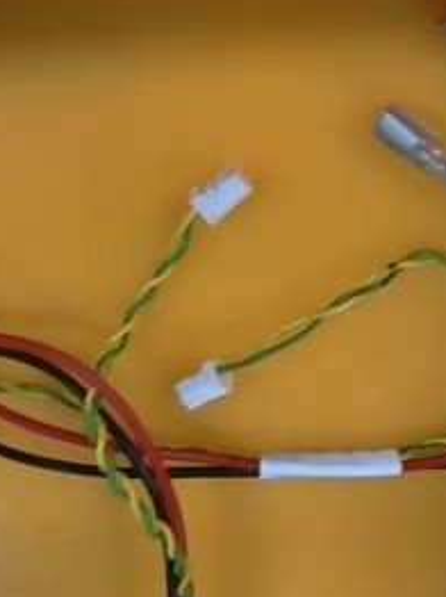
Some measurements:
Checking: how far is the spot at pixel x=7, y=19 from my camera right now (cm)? 13.1 centimetres
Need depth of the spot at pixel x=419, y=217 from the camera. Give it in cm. 13.8 centimetres
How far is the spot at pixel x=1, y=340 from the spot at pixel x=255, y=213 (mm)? 45 millimetres
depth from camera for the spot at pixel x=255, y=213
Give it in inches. 5.5 inches
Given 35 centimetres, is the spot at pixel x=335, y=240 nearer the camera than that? Yes
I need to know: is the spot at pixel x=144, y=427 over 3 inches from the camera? Yes
